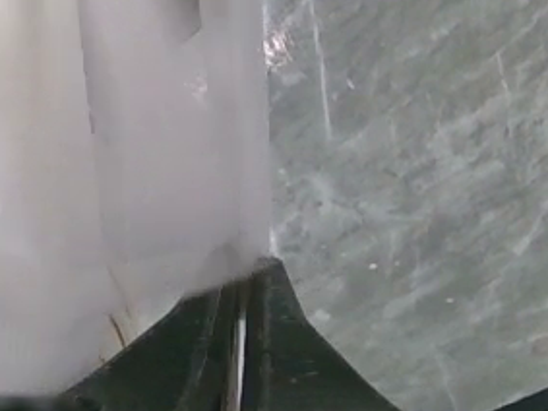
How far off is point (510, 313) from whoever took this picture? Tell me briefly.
Roughly 14.6 inches from the viewpoint.
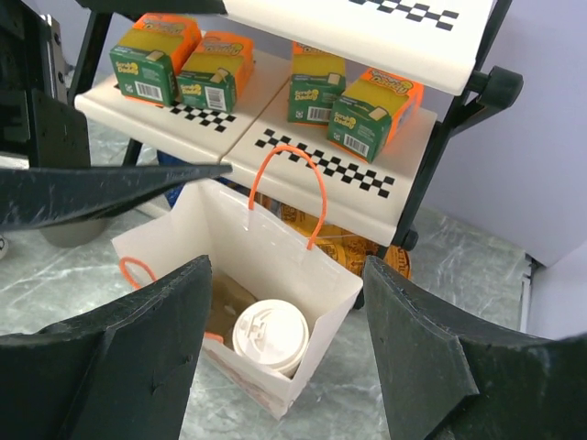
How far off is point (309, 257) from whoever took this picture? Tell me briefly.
Roughly 14.1 inches from the viewpoint.
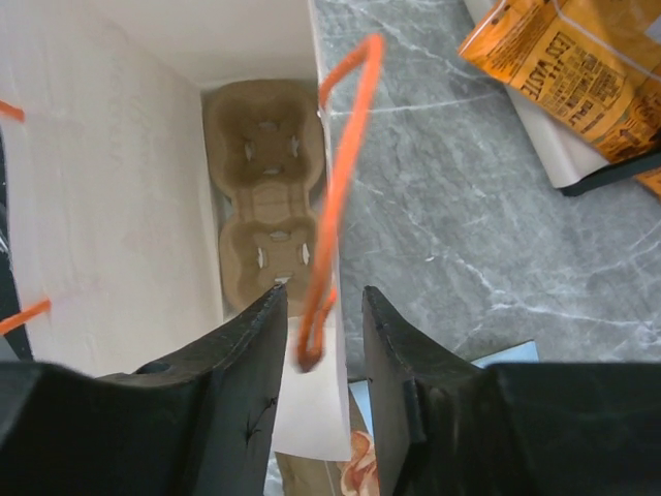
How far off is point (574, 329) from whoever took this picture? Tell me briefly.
Roughly 17.1 inches from the viewpoint.
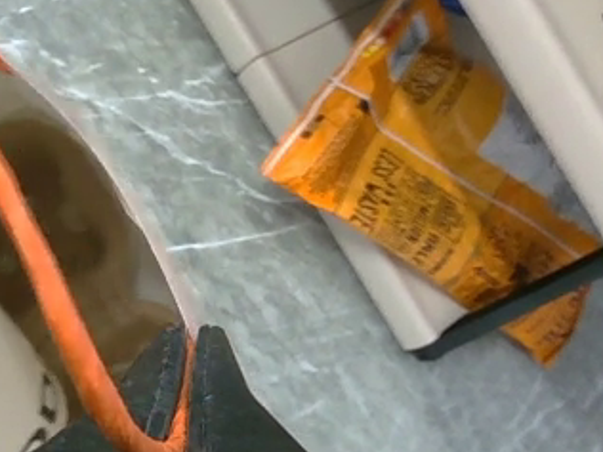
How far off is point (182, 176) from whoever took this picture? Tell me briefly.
Roughly 19.8 inches from the viewpoint.
